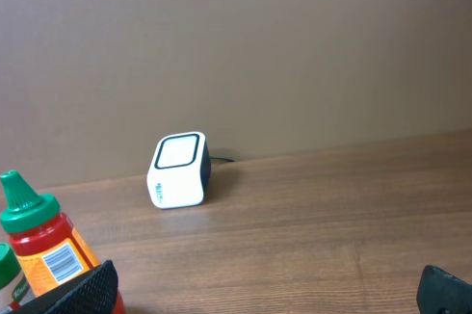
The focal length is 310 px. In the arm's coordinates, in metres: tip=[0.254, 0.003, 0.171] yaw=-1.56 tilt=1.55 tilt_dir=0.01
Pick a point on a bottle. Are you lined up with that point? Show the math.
Bottle: at (55, 256)
Going straight down, the gripper lands: below the picture
Offset right in the picture ≈ -0.189 m
Offset up in the picture ≈ 0.126 m
Picture right, in the arm's axes = (cos(yaw), sin(yaw)) = (cos(-1.56), sin(-1.56)) = (0.011, -1.000)
Picture up, in the arm's axes = (-sin(yaw), cos(yaw)) = (1.000, 0.011)
Move = offset right × picture right + offset up × picture up = -0.189 × (0.011, -1.000) + 0.126 × (1.000, 0.011) = (0.124, 0.190) m
Target = tip + move = (0.254, 0.003) + (0.124, 0.190) = (0.378, 0.193) m
Length of the move = √(0.124² + 0.190²) = 0.227 m
Lined up (within 0.02 m)? 0.227 ≥ 0.02, so no
